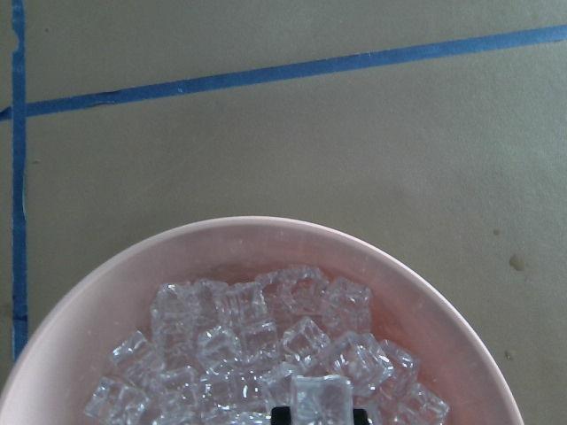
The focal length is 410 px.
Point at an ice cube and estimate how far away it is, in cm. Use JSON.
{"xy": [322, 400], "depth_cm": 15.2}
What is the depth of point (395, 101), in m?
0.269
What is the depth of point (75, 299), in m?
0.163
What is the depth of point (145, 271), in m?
0.179
